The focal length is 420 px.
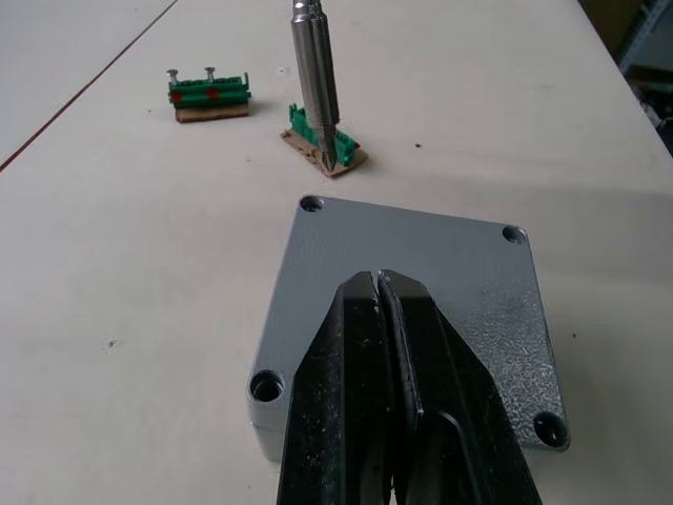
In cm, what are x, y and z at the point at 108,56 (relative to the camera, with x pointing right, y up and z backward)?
(-16.8, 14.4, -30.1)

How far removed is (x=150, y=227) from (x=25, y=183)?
0.077 metres

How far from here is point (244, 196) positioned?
21.8 centimetres

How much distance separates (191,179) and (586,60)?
34.1cm

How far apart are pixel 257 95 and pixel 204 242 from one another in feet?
0.429

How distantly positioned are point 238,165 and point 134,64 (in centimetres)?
14.0

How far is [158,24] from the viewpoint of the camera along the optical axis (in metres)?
0.340

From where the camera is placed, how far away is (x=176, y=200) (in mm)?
213

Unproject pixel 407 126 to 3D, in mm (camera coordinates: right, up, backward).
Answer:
(46, 81, -268)

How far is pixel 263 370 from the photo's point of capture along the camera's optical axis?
0.101m

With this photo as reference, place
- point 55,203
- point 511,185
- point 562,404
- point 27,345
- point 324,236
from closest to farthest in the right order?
1. point 562,404
2. point 324,236
3. point 27,345
4. point 55,203
5. point 511,185

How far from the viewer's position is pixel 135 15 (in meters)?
0.348

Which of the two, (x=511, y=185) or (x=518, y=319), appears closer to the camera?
(x=518, y=319)

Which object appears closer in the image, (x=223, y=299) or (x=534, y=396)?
(x=534, y=396)

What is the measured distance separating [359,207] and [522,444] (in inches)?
3.14

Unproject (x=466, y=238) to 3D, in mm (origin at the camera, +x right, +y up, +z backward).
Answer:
(41, 4, -130)

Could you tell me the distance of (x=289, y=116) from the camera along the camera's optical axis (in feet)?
0.803

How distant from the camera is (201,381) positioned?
0.155m

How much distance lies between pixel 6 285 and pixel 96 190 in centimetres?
6.2

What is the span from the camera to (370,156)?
9.72 inches

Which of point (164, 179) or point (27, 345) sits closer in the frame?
point (27, 345)

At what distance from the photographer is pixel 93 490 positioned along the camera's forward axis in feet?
0.427

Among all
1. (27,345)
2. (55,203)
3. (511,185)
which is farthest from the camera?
(511,185)
